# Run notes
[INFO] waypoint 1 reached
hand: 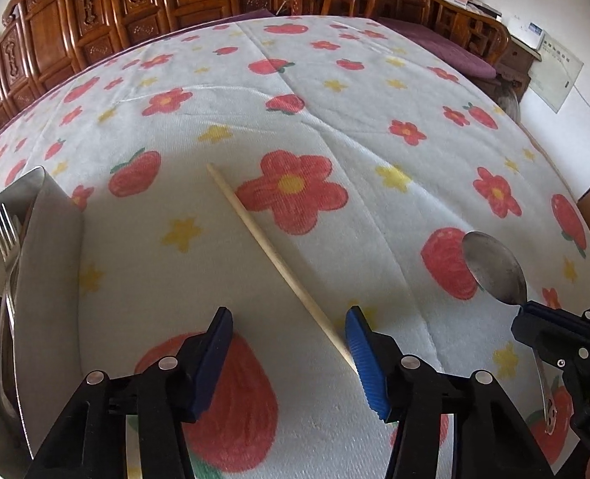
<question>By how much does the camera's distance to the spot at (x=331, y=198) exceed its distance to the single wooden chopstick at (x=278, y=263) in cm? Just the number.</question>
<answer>2.4</answer>
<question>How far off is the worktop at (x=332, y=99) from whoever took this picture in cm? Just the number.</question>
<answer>22.3</answer>
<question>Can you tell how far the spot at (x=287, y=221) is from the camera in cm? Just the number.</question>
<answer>15.4</answer>
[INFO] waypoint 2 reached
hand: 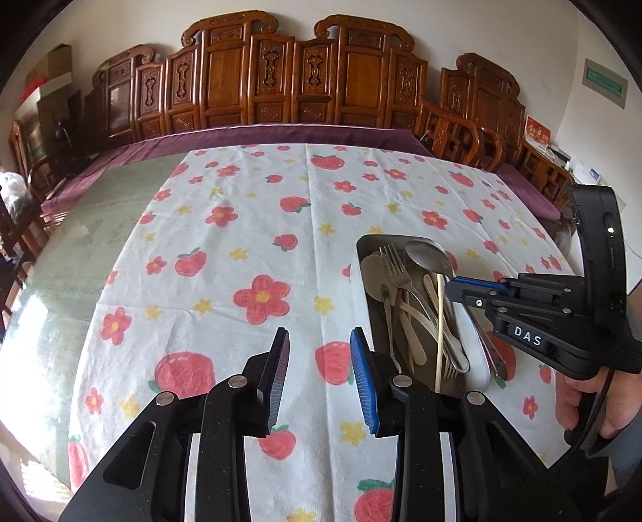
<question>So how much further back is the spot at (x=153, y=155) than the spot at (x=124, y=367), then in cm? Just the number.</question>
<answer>61.6</answer>
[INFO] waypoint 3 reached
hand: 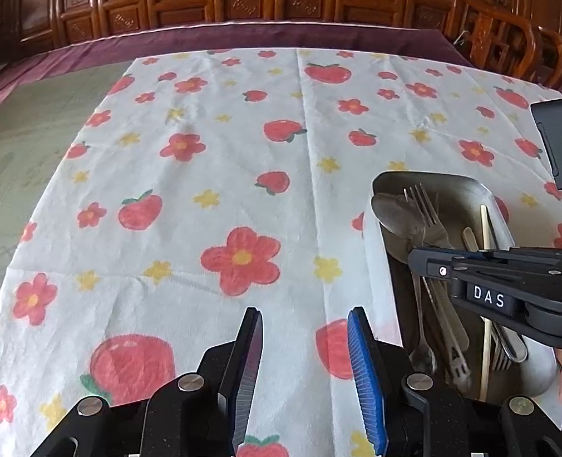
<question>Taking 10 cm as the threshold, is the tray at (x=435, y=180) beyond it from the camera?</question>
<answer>Yes</answer>
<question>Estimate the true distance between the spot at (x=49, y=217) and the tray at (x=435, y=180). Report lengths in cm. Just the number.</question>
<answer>41.5</answer>
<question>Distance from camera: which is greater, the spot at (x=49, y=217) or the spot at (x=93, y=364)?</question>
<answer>spot at (x=49, y=217)</answer>
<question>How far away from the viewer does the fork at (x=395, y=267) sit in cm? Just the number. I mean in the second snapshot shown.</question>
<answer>29.5</answer>
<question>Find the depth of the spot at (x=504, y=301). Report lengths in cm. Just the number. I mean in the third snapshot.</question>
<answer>11.9</answer>
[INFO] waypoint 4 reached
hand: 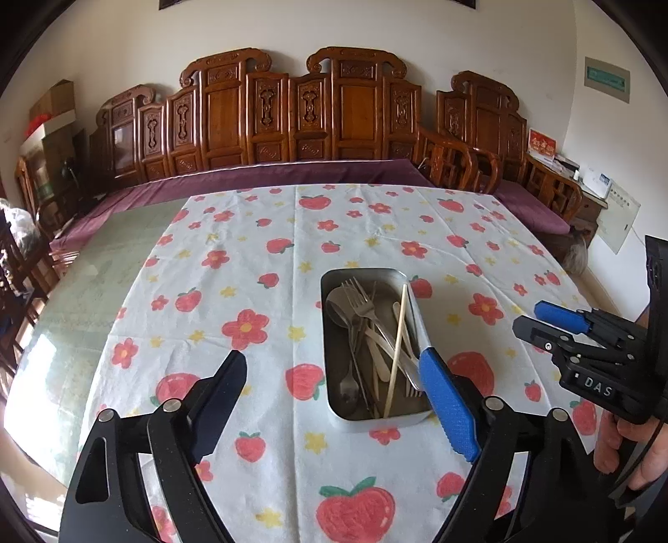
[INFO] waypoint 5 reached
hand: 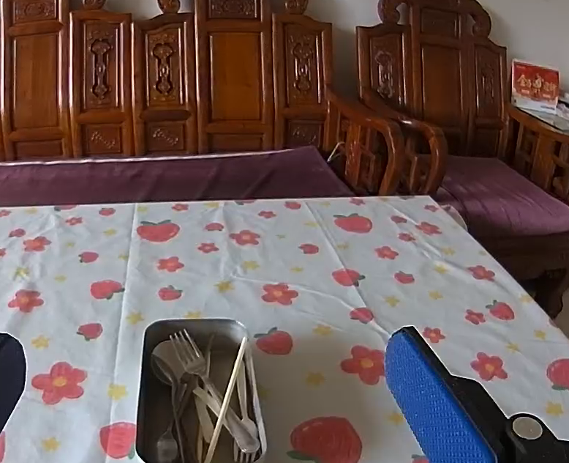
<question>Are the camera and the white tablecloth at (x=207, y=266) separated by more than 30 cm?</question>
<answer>Yes</answer>
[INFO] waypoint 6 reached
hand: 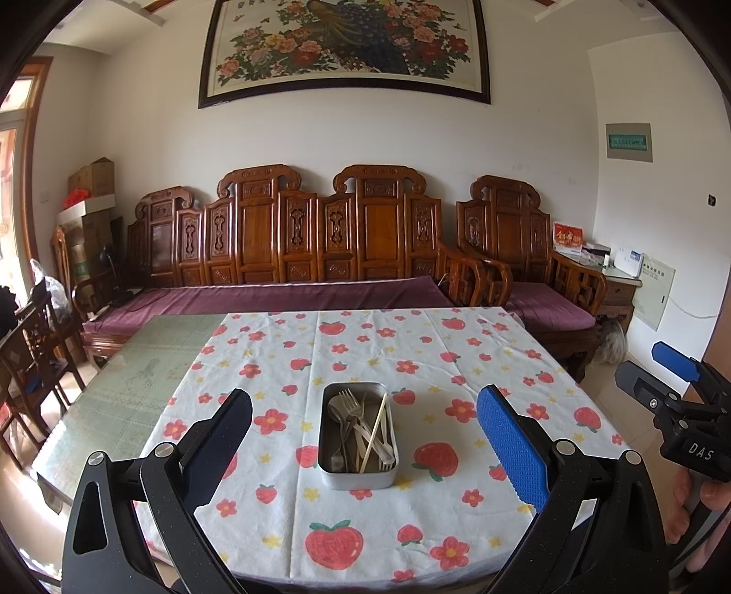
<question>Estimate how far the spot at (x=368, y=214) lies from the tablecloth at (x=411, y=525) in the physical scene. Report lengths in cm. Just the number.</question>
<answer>145.6</answer>
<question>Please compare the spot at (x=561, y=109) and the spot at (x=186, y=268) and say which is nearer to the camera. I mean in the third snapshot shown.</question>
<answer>spot at (x=561, y=109)</answer>
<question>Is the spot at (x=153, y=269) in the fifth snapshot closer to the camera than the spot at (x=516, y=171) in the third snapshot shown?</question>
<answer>No</answer>
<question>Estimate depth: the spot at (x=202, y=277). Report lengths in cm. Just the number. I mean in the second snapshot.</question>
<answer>30.5</answer>
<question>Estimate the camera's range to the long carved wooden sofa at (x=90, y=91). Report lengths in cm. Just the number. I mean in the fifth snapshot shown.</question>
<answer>138.5</answer>
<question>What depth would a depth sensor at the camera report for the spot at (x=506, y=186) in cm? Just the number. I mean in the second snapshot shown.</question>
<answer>62.6</answer>
